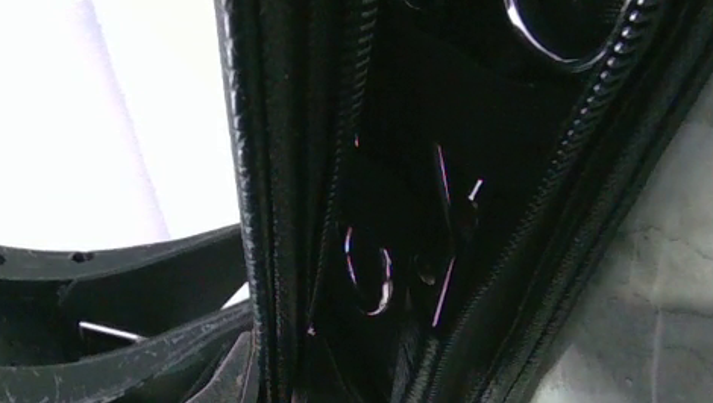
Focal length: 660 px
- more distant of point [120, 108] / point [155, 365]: point [120, 108]
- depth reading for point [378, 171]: 4.7 inches
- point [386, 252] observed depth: 5.0 inches
